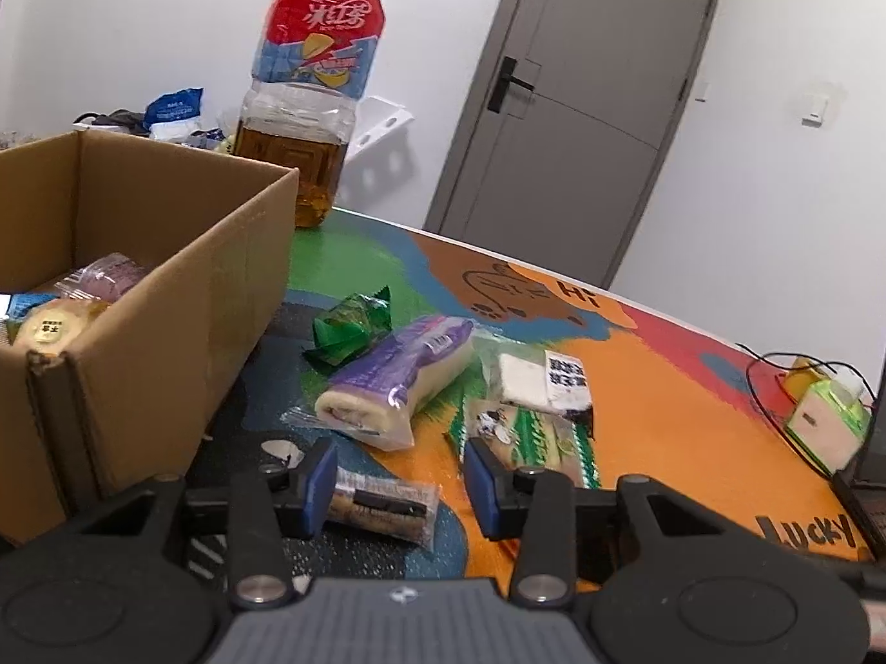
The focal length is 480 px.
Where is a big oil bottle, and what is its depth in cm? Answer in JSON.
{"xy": [309, 86], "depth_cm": 37.3}
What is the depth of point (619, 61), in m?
1.538
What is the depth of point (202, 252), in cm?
13.0
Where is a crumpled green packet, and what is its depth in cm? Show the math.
Location: (356, 323)
Endpoints: (306, 357), (389, 301)
Size in pixels = √((389 - 306)² + (357 - 301)²) = 100 px
True size ≈ 5.8 cm
Distance from the camera = focal length × true size / size in pixels = 480 × 5.8 / 100 = 27.8 cm
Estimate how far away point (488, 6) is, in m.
1.489
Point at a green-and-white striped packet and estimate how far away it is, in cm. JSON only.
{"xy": [526, 439], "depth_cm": 23.2}
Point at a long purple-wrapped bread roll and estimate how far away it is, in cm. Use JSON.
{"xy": [393, 381], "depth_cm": 22.1}
